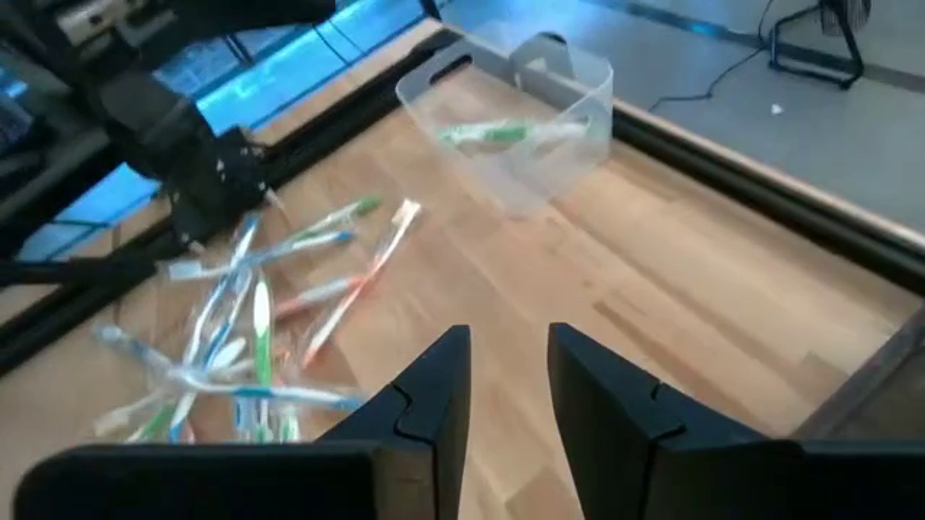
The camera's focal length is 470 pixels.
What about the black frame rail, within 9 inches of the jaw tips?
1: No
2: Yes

1

